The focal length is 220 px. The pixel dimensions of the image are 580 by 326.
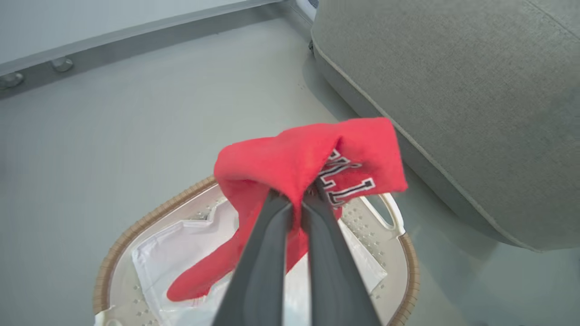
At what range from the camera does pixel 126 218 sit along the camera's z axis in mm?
342

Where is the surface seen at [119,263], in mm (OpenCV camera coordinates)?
(-160, 101, 200)

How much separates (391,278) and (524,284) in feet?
1.25

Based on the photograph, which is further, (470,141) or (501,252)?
(501,252)

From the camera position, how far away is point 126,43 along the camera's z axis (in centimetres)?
50.3

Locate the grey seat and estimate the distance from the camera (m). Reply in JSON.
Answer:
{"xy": [453, 91], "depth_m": 0.281}

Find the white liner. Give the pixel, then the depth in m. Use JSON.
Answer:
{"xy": [172, 245], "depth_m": 0.246}

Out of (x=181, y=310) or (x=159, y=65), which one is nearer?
(x=181, y=310)

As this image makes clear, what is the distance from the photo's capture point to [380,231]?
0.28m

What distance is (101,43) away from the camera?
16.55 inches

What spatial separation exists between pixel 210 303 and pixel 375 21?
0.44m

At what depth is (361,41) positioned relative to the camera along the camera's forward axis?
0.35m

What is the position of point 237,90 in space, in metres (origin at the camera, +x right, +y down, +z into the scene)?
(-0.118, -0.144, 0.493)

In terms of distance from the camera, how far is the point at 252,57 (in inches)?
21.61

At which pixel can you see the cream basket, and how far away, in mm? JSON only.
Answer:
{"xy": [399, 254], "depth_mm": 254}

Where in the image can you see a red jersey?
(299, 158)

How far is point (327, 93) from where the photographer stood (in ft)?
1.76

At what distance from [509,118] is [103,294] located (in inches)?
17.76

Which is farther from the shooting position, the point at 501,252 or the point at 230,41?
the point at 230,41

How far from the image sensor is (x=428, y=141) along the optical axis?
0.34 m

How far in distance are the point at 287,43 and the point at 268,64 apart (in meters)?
0.11
